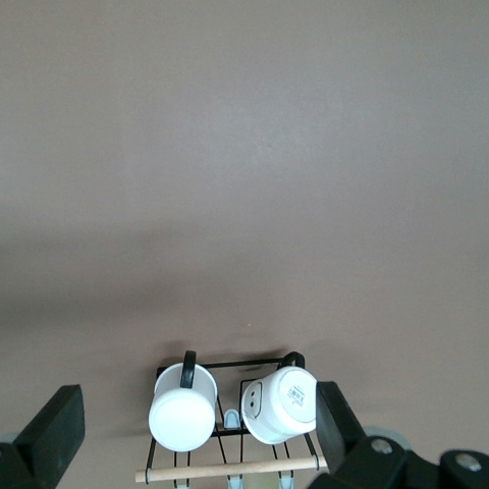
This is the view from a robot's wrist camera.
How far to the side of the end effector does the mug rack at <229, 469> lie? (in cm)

Right 1.8 cm.

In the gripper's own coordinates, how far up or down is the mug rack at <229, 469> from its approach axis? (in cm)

Down 28.5 cm.

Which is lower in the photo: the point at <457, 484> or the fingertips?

The point at <457, 484>.

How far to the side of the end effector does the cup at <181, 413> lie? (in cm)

Left 4.4 cm.

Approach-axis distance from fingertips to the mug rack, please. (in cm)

Roughly 33.8 cm.

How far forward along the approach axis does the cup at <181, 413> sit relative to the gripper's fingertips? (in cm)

Roughly 32.4 cm.

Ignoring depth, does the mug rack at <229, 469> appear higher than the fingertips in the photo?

No.

